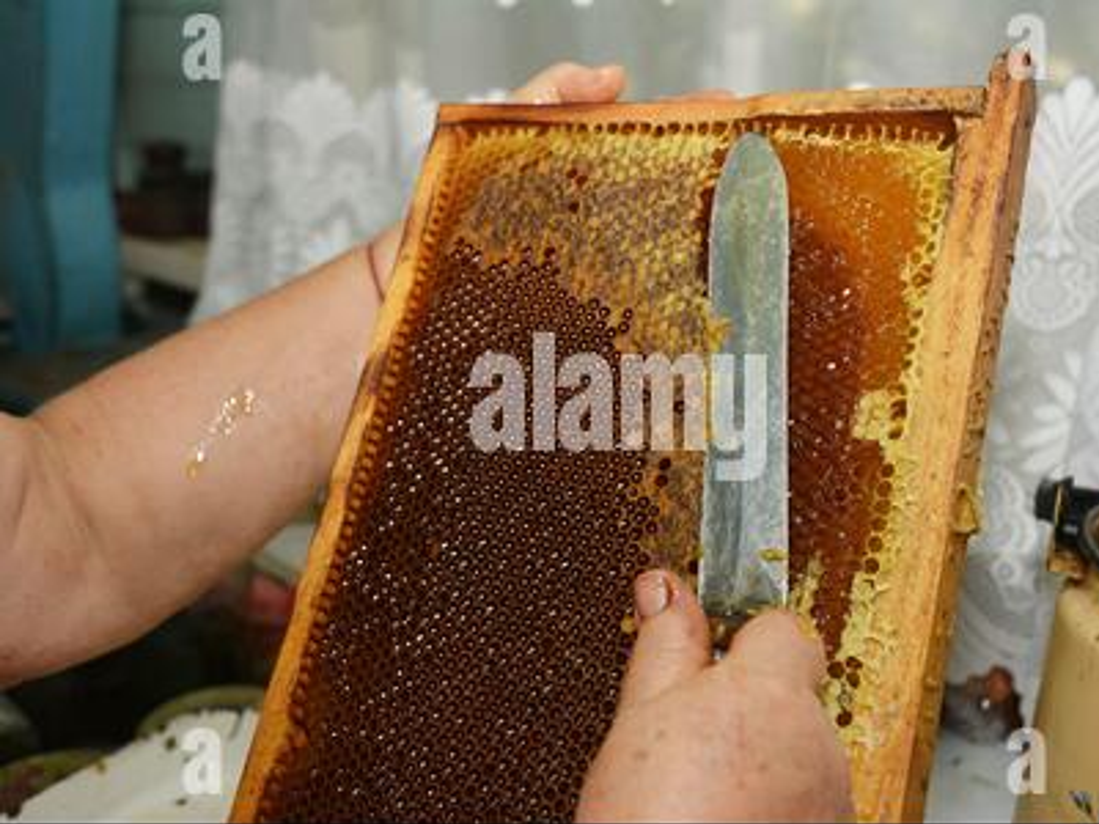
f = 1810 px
Input: Judging by the image, how wide do you think the wooden frame at (938, 432) is? (Unit: mm) Answer in JSON.
Output: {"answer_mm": 354}
Input: distance from camera to the wooden frame at (938, 432)? (Unit: mm) Answer in JSON.
Output: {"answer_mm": 842}
Input: Please estimate how far the uncapping knife at (745, 394) lies from the wooden frame at (938, 432). (Unit: mm) Answer in JSON.
Output: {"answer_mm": 97}
